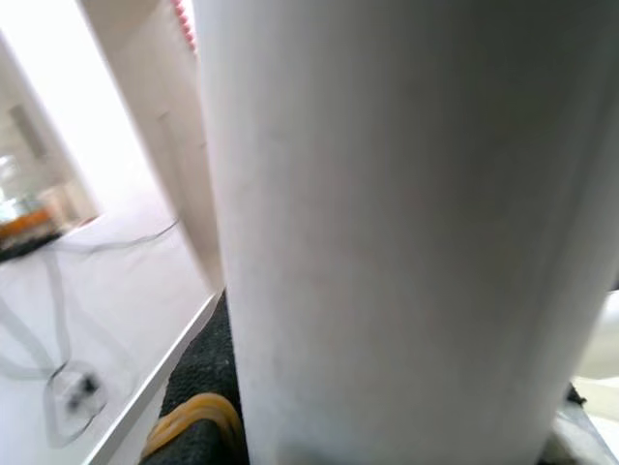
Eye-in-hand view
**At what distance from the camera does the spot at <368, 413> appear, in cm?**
5.8 centimetres or so.

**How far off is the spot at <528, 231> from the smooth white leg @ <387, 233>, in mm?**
About 16 millimetres.

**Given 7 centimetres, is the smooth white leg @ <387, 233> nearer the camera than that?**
Yep

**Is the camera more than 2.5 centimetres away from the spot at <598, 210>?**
Yep

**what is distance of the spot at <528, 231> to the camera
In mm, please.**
It's 45 millimetres away.

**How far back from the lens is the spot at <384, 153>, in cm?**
Approximately 4.3 centimetres.

